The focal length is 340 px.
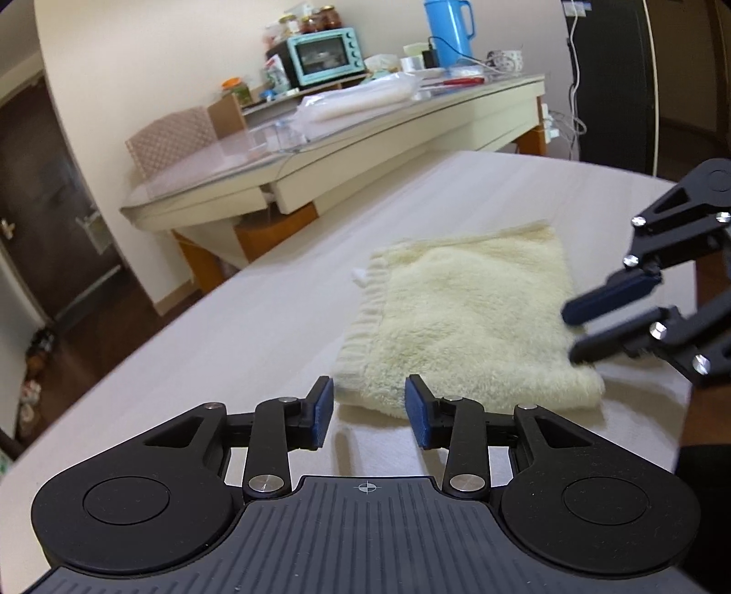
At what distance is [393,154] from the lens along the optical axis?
437 millimetres

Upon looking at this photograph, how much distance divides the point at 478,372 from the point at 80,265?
3.22 m

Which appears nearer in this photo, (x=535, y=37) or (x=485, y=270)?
(x=485, y=270)

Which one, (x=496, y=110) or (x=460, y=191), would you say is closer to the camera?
(x=460, y=191)

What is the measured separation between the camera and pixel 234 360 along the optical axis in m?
0.23

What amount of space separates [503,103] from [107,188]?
166.0cm

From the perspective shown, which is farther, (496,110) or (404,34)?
(404,34)

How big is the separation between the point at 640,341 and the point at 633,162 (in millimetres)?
1079

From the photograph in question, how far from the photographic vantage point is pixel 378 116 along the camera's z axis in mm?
399

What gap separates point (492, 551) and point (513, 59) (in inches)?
40.33

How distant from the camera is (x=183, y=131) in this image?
4.221ft

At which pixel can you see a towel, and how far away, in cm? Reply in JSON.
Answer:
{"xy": [470, 315], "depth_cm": 19.0}

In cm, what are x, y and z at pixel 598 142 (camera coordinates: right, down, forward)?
(74.2, -50.5, 82.3)

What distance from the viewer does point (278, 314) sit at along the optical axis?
0.26m

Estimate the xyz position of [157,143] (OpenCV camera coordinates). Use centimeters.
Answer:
(-94.8, -71.1, 121.6)

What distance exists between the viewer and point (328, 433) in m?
0.17

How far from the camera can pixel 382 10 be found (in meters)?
1.26

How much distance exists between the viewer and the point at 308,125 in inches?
18.07
